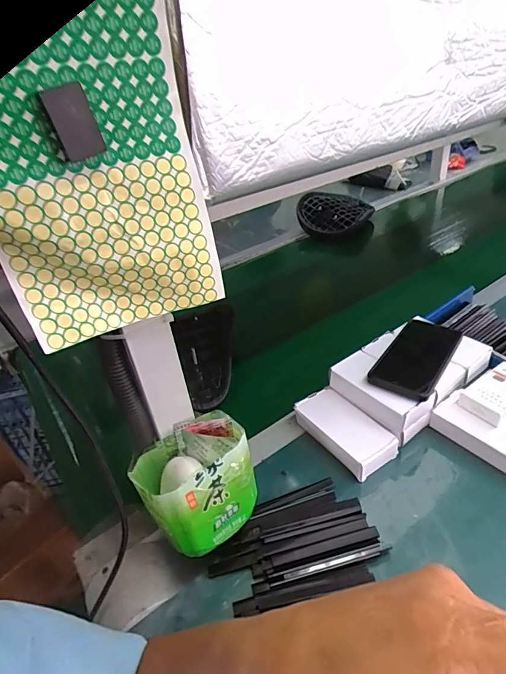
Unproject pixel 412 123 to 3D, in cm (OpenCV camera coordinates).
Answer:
(18.2, -24.4, 46.7)

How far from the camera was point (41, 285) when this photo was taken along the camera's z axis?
0.944ft

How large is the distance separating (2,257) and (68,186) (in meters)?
0.065

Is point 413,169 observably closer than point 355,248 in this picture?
No

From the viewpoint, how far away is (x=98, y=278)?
299mm

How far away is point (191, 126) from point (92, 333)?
175mm

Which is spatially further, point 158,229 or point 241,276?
point 241,276

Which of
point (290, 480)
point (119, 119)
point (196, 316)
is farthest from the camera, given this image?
point (196, 316)

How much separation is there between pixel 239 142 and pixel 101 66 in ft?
0.427

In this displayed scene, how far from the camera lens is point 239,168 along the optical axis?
1.168 feet

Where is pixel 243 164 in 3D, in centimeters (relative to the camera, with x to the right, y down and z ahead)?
(-0.8, -15.1, 35.8)

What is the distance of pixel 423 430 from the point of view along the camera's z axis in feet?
1.792

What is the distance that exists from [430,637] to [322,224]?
1.167m

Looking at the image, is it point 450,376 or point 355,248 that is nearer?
point 450,376

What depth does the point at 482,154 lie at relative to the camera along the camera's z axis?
1946 millimetres

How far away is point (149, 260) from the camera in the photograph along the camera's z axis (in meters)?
0.304

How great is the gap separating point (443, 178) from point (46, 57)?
170.2 cm

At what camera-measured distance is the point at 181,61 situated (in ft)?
0.949

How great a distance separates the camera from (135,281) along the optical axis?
0.311 meters

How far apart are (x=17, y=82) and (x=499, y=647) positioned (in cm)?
33.1

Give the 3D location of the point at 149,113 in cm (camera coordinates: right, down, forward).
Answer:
(-7.0, -15.1, 27.8)

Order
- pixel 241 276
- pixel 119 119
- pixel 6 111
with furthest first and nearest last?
pixel 241 276
pixel 119 119
pixel 6 111

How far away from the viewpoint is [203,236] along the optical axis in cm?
31.8
